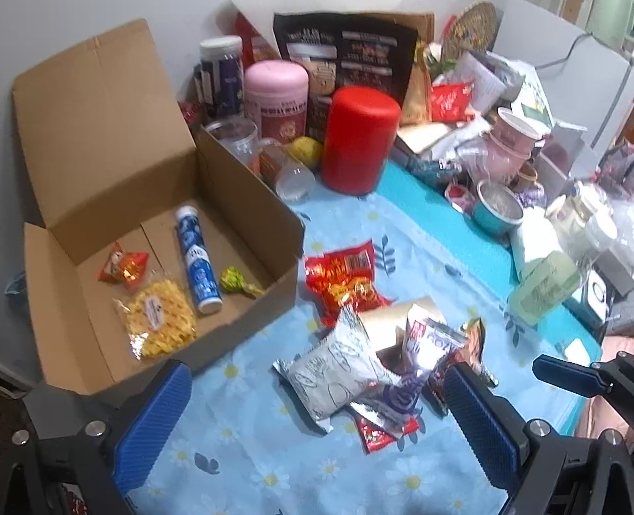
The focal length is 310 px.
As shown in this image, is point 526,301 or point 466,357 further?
point 526,301

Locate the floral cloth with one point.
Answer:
(266,485)

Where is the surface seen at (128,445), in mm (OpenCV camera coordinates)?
(-49, 47, 57)

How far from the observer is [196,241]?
0.353 meters

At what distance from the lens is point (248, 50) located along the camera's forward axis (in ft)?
1.463

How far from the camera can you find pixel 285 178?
0.419 meters

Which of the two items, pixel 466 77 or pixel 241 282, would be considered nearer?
pixel 241 282

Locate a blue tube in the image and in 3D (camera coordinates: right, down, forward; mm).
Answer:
(198, 262), at (-136, 5, 337)

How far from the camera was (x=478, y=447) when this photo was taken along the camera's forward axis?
0.236ft

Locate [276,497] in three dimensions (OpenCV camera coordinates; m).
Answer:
(-0.037, 0.222, 0.221)

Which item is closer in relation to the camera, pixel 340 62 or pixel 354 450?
pixel 354 450

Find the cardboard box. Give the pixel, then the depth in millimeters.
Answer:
[156, 215], 404 millimeters

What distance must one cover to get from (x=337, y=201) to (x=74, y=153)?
0.390 m

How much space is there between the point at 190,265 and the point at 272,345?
132mm

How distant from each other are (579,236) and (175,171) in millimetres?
629

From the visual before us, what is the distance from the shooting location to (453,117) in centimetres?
49.7

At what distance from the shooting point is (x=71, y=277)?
0.304 m

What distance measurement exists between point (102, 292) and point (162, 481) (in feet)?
0.794

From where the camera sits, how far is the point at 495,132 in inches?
16.70

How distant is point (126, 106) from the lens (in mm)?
317
